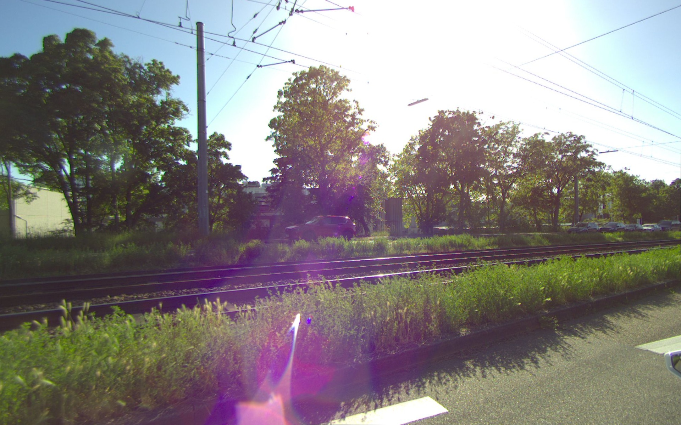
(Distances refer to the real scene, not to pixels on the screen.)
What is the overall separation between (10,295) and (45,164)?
17.6 metres

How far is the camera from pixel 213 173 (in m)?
25.7

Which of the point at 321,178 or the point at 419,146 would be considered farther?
the point at 419,146

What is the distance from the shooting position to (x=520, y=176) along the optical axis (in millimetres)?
41035

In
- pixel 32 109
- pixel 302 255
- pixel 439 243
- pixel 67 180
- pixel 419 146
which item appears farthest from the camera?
pixel 419 146

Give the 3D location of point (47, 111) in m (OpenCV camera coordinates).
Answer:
(-14.93, -5.04, 17.65)

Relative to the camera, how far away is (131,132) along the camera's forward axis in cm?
1899

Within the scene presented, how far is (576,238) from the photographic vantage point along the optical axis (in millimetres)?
22371

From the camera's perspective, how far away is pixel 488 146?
4038cm

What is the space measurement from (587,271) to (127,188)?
2297 cm

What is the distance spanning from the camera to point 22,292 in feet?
23.1

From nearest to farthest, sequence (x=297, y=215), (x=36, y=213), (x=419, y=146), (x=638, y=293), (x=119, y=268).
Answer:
(x=638, y=293) → (x=119, y=268) → (x=297, y=215) → (x=36, y=213) → (x=419, y=146)

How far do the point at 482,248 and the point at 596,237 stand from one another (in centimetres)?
1284

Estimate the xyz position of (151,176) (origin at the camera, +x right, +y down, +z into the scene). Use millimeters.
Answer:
(-11888, -2317, 21693)

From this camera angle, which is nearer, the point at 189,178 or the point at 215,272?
the point at 215,272

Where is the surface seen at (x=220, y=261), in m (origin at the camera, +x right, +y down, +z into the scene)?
(-3.56, 1.29, 10.13)

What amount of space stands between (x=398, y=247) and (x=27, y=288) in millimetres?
11632

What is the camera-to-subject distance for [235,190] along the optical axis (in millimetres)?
27707

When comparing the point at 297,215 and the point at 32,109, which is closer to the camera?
the point at 32,109

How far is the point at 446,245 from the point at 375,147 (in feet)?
93.3

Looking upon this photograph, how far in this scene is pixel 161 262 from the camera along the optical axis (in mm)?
9566

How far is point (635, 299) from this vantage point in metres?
6.61

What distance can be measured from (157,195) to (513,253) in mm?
21141
